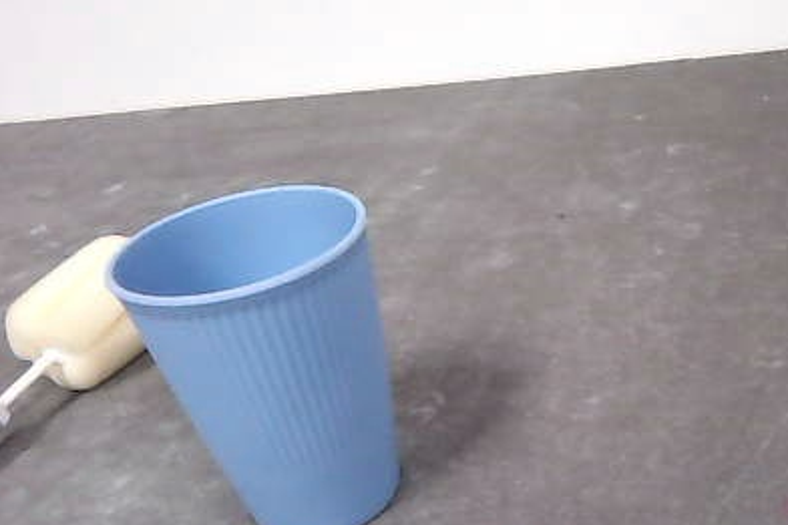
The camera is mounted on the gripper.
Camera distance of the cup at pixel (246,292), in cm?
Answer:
approx. 24.0 cm
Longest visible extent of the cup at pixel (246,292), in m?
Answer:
approx. 0.118 m
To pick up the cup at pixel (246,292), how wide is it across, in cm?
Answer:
approx. 6.5 cm
